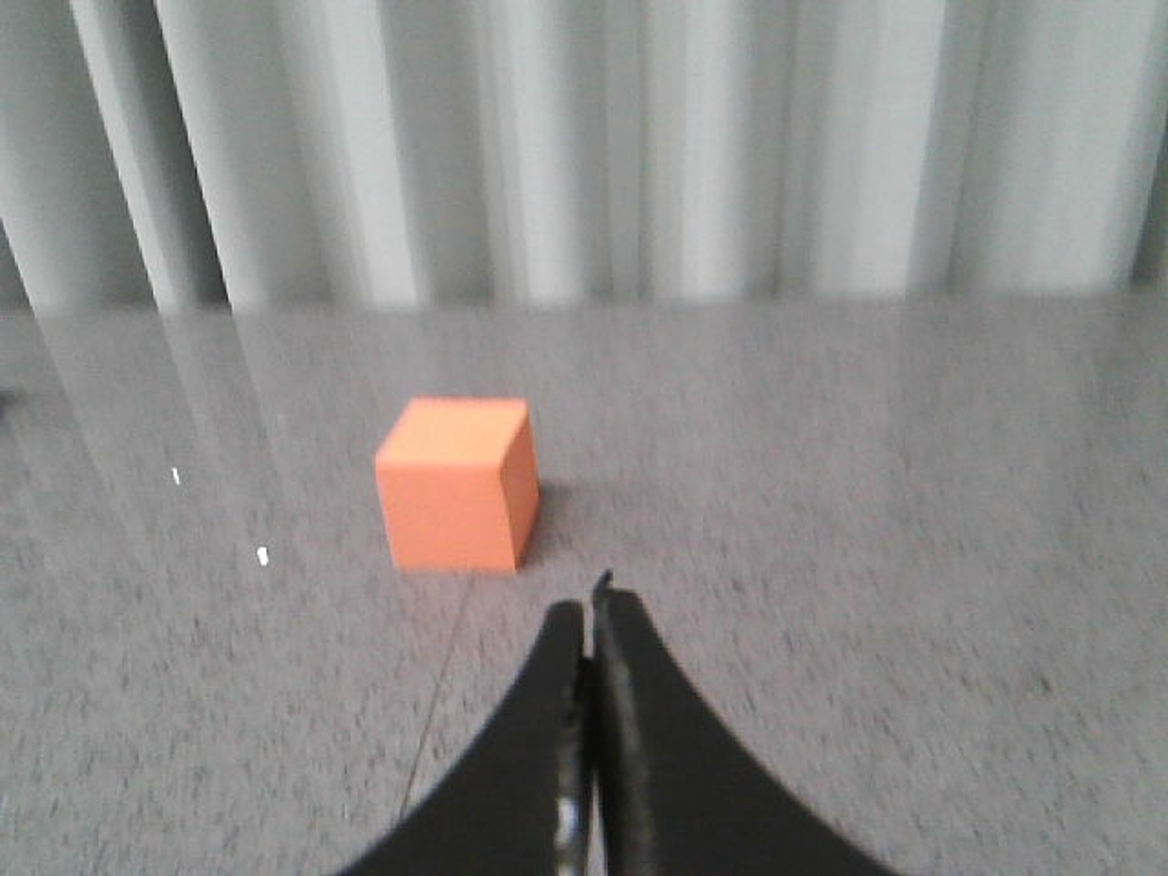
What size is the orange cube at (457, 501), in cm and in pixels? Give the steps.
True span ≈ 8.6 cm
Endpoints: (457, 398), (457, 570)
Apparent span = 570 - 398 = 172 px
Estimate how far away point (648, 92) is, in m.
0.664
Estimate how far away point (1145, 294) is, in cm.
67.6
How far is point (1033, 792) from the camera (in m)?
0.311
